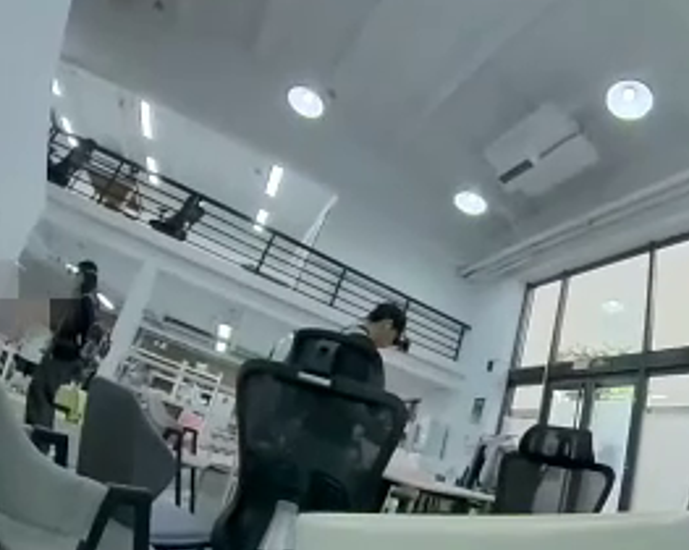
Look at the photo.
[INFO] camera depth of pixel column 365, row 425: 105 cm.
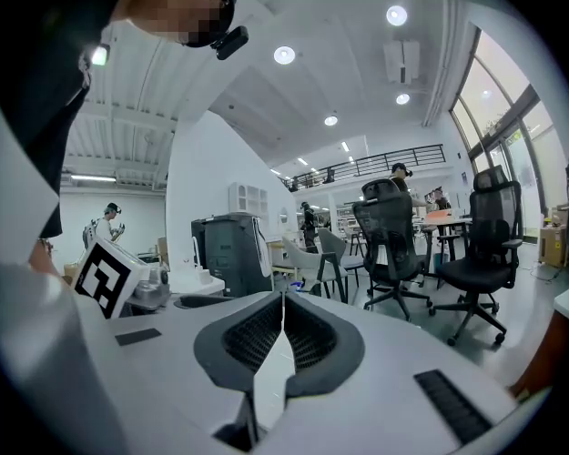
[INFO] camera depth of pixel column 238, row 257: 135 cm.
